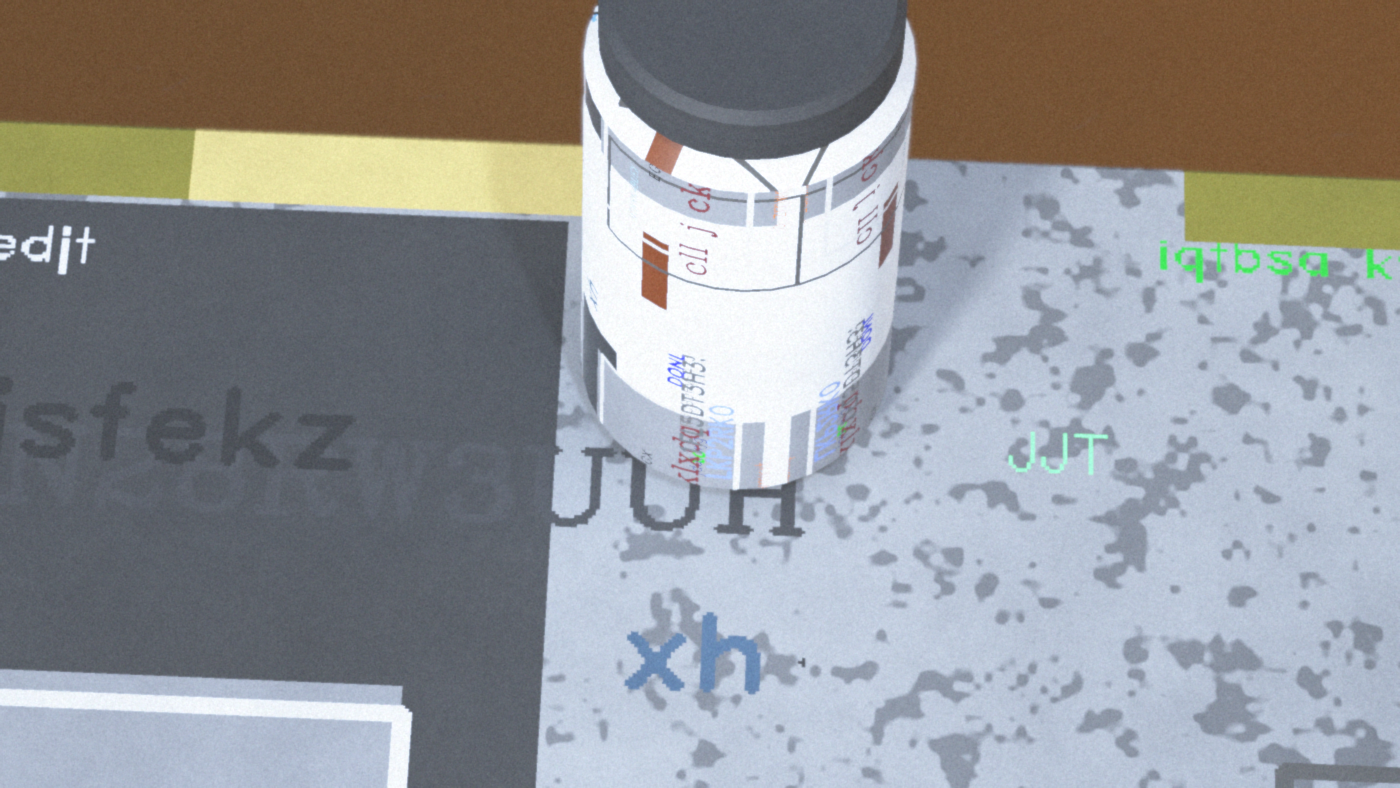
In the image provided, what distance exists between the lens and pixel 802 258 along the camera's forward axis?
1117 mm

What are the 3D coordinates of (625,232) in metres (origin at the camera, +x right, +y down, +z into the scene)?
(-0.015, -0.031, 1.125)

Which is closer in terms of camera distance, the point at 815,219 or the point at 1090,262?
the point at 815,219

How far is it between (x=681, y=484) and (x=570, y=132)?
0.906 meters

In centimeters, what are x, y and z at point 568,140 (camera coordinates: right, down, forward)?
(-4.8, -9.2, 208.7)

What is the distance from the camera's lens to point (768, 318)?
1.132 meters

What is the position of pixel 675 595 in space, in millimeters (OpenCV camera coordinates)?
(-5, 41, 1177)

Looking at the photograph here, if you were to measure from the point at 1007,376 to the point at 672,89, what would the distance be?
0.152m

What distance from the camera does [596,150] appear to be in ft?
3.668

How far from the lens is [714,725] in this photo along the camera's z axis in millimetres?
1160

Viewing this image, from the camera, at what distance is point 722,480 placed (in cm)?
118.1

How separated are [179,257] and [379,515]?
7.7cm

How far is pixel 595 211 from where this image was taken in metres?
1.135

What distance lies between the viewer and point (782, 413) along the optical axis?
3.813 ft

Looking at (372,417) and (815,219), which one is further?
(372,417)

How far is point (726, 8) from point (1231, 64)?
1036 millimetres

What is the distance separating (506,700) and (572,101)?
94.9 centimetres

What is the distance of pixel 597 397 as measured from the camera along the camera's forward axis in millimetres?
1187

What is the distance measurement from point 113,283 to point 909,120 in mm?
193

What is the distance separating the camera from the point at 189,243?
122.2 cm
